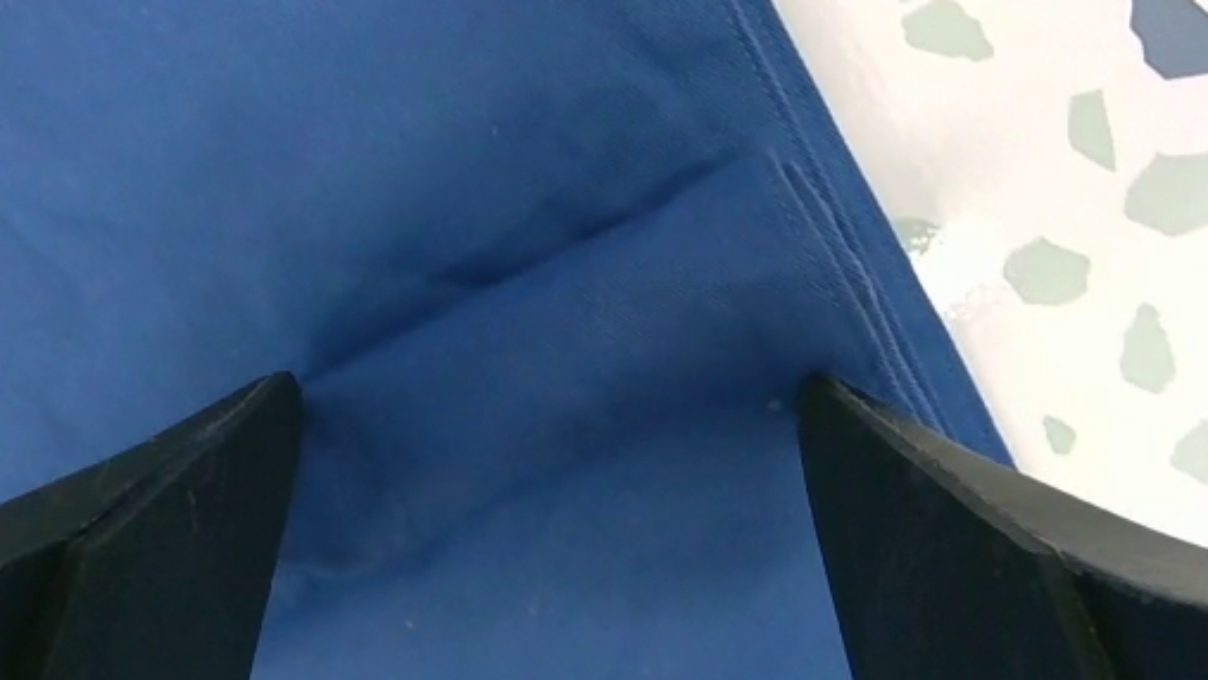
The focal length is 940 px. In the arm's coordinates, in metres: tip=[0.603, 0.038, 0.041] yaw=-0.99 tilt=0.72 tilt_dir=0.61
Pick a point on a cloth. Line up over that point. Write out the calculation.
Cloth: at (343, 48)
Spot straight below the gripper: (549, 386)
Gap right in the picture ~ -0.034 m
Gap up in the picture ~ 0.056 m
Picture right, in the arm's axes = (cos(yaw), sin(yaw)) = (cos(-0.99), sin(-0.99)) = (0.549, -0.836)
Picture up, in the arm's axes = (-sin(yaw), cos(yaw)) = (0.836, 0.549)
Move = gap right * picture right + gap up * picture up = -0.034 * (0.549, -0.836) + 0.056 * (0.836, 0.549) = (0.028, 0.059) m
New position = tip + move = (0.603, 0.038) + (0.028, 0.059) = (0.631, 0.097) m
Distance to move = sqrt(0.028**2 + 0.059**2) = 0.065 m
Lined up to begin with (within 0.02 m)? 0.065 >= 0.02, so no
